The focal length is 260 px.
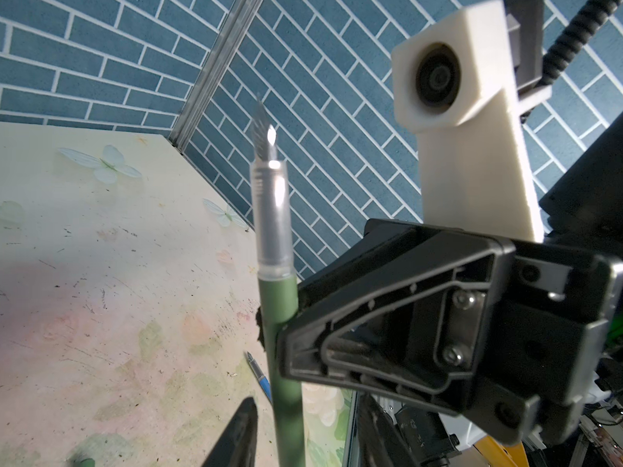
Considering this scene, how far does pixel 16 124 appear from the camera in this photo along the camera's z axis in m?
0.403

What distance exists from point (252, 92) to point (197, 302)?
492 millimetres

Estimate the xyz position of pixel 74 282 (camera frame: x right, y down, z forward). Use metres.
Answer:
(-0.289, 0.056, 0.309)

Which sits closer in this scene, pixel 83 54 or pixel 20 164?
pixel 20 164

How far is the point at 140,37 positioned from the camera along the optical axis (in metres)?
0.478

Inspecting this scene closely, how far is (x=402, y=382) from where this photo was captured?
0.091 m

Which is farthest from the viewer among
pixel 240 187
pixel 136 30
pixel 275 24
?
pixel 240 187

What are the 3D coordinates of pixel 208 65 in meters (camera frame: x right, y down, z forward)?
(-0.244, -0.367, 0.646)

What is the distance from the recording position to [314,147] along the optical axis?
654 mm

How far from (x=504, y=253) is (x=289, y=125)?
0.632 metres

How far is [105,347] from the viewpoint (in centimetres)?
28.5

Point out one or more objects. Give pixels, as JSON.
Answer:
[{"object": "green pen", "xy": [277, 295]}]

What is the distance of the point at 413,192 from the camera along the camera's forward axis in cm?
62.0

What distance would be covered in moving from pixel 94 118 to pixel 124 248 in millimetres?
288

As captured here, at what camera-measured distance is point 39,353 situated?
244 millimetres

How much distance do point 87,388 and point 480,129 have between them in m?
0.371

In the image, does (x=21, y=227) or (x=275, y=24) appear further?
(x=275, y=24)

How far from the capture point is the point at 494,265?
0.085 metres
